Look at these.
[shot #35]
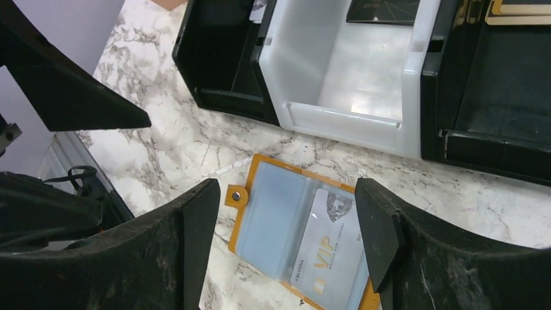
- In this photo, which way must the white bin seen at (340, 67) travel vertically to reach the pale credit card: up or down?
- down
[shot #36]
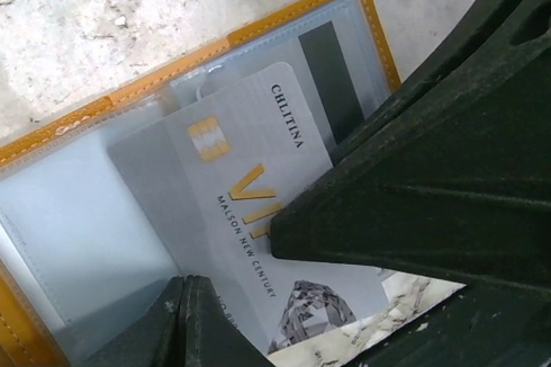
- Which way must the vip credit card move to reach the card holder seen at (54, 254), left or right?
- left
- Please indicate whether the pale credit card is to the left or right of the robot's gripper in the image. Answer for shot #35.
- right
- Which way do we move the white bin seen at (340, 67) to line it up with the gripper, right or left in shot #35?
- left
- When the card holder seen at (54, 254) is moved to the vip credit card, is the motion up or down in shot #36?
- up
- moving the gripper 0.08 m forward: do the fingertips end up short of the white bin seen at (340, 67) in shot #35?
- yes
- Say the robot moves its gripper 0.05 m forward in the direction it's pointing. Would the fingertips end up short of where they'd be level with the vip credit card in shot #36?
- no
